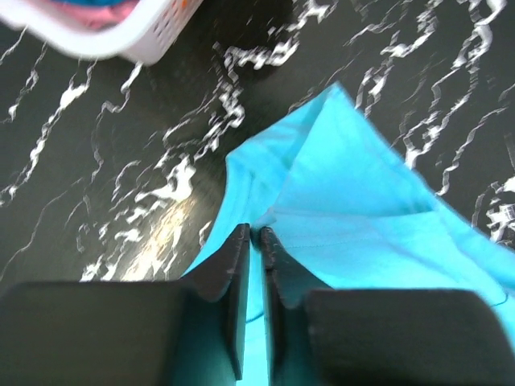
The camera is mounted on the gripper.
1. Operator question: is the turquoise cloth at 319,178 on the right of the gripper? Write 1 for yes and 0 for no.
1
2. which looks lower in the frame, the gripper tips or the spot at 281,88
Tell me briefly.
In the frame, the gripper tips appear lower than the spot at 281,88.
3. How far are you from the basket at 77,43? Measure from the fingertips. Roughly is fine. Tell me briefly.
Estimated at 146 mm.
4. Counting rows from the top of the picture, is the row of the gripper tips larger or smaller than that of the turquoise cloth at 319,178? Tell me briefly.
The row number is larger for the gripper tips.
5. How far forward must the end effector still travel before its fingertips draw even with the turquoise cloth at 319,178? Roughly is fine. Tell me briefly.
Something like 107 mm.
